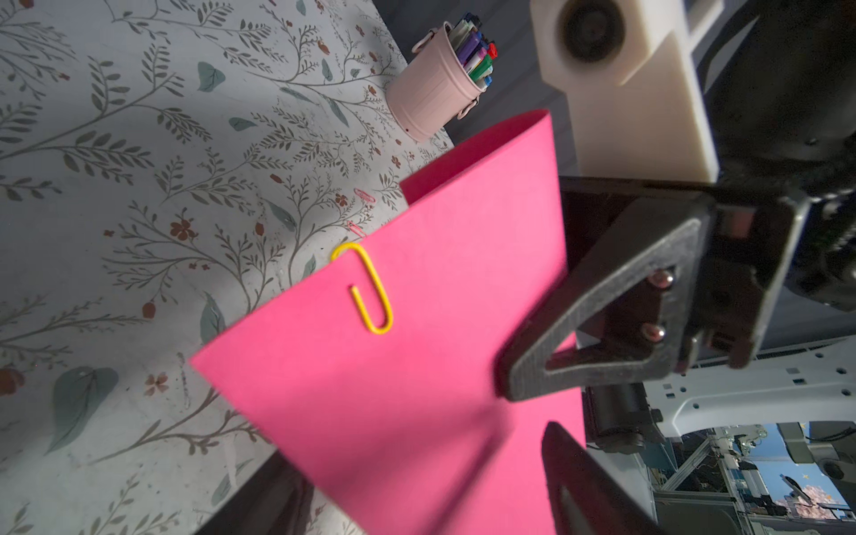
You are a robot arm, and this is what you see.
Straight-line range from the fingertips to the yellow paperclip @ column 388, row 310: 0.052 m.
